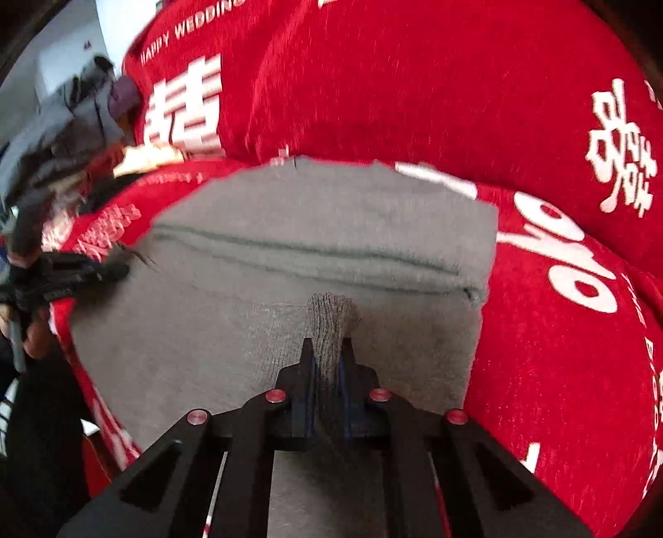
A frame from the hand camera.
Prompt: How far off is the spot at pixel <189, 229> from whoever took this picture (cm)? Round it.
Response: About 26 cm.

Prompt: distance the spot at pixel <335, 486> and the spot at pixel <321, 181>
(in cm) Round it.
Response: Straight line: 32 cm.

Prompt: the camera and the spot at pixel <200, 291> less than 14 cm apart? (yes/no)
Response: no

